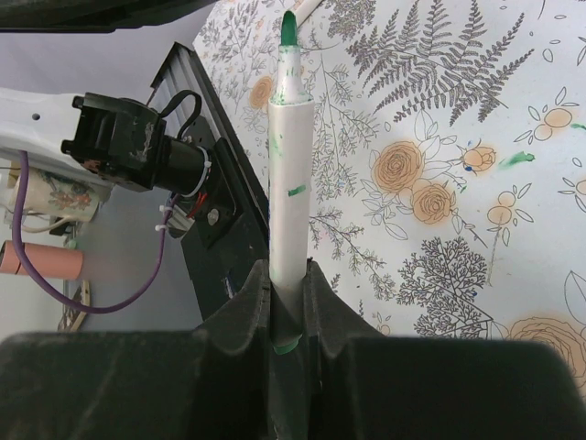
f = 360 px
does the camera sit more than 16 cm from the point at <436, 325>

yep

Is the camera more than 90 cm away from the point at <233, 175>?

nope

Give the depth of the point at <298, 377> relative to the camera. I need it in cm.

28.3

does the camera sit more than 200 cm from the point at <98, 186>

nope

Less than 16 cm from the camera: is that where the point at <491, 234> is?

nope

